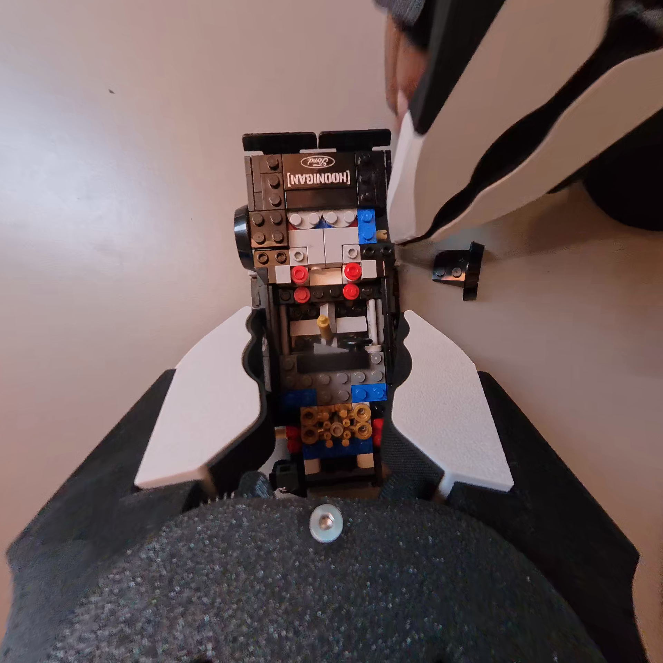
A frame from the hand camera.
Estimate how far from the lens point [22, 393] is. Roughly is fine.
Its depth is about 14 cm.
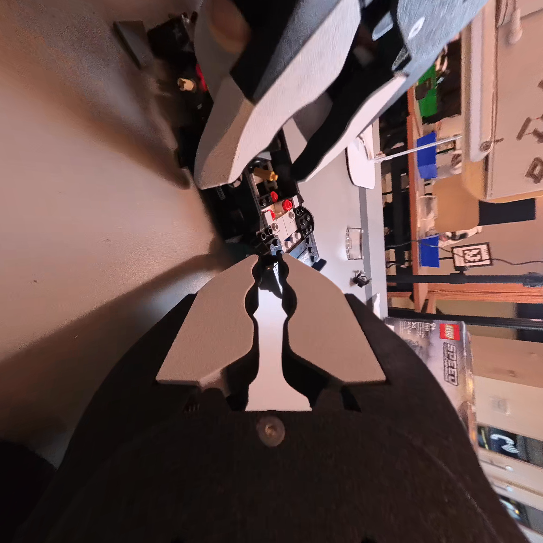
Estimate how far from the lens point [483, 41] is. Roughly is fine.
Its depth is about 25 cm.
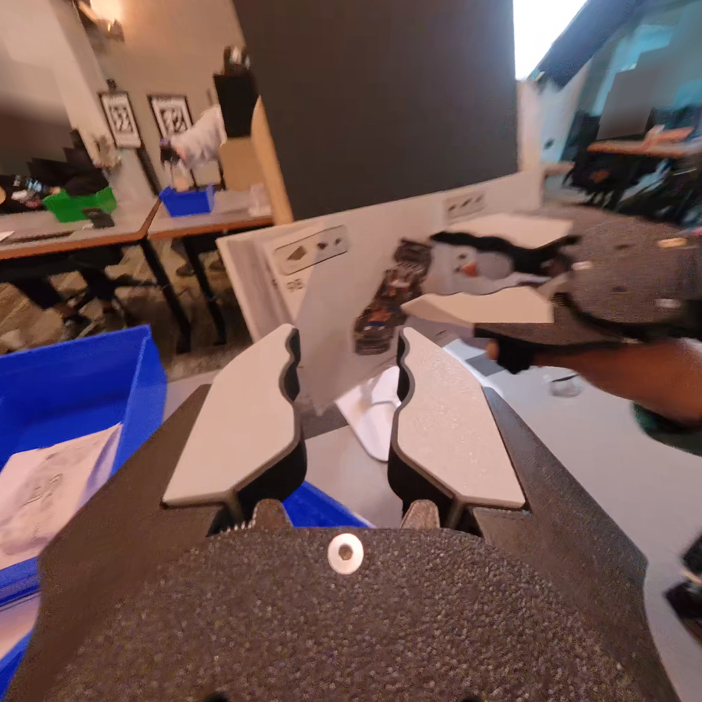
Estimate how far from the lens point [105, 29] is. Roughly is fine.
Its depth is about 385 cm.
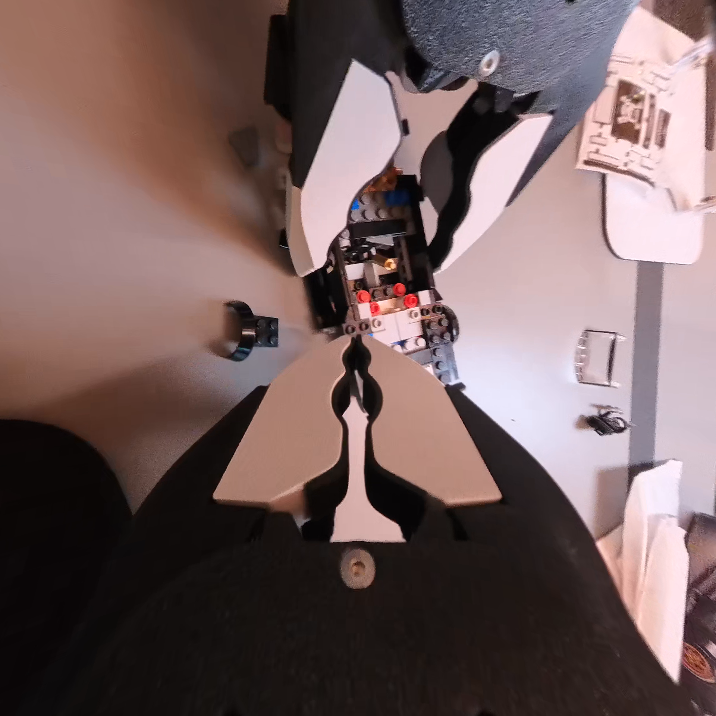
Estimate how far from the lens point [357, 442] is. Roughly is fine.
Its depth is about 19 cm.
